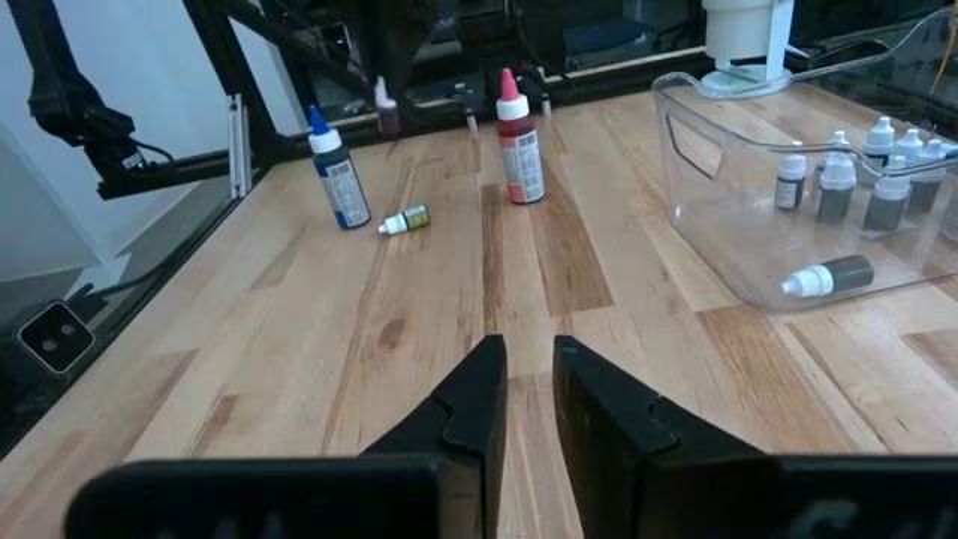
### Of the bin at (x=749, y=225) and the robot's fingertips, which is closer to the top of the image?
the bin at (x=749, y=225)

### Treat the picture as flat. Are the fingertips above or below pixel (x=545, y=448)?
above

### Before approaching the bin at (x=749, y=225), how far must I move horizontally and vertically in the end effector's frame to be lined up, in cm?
right by 15.6 cm, down by 2.3 cm

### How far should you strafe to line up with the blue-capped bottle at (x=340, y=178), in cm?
left by 14.8 cm

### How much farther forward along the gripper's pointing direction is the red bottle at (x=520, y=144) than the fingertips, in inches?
around 13.9 in

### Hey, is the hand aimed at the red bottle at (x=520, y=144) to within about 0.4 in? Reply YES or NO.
NO

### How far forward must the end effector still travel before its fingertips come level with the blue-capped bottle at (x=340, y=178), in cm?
around 37.3 cm

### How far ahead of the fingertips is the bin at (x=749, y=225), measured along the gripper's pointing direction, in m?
around 0.196 m

